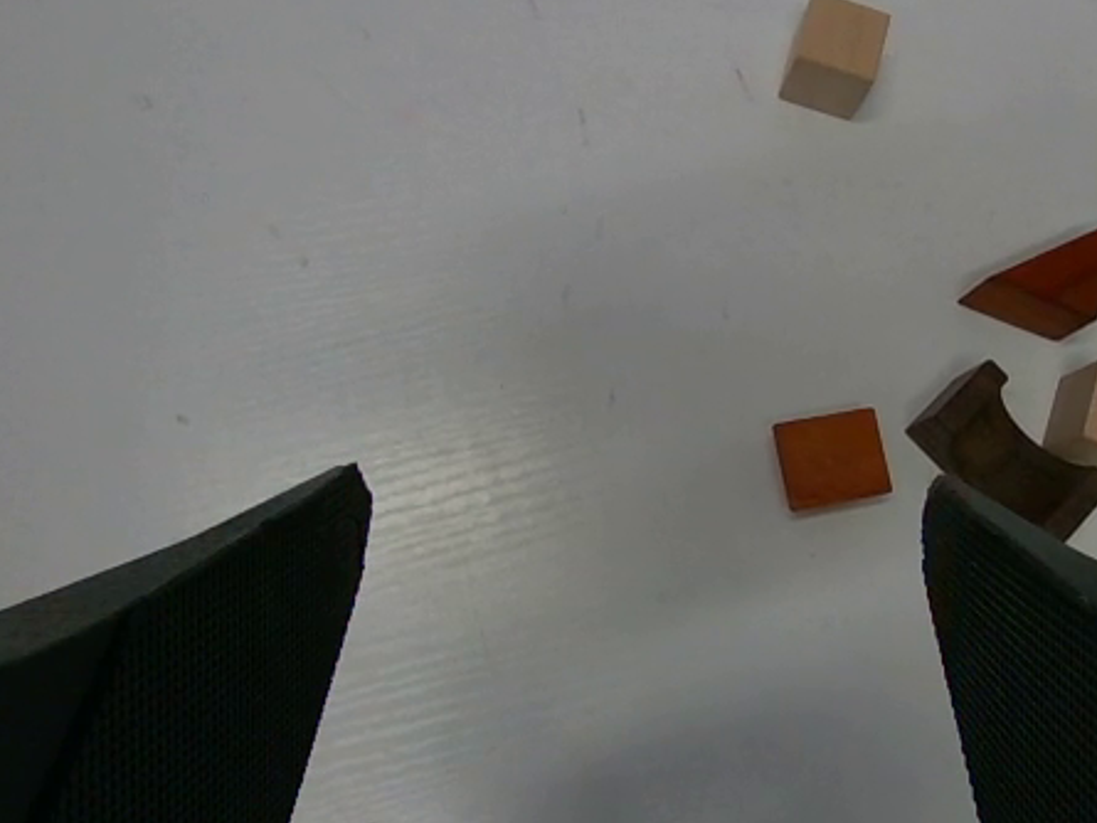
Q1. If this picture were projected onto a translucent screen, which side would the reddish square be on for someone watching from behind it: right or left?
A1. Left

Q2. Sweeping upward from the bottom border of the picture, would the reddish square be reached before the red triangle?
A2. Yes

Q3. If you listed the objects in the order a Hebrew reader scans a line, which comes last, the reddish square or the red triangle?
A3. The reddish square

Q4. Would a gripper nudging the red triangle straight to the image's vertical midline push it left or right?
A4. Left

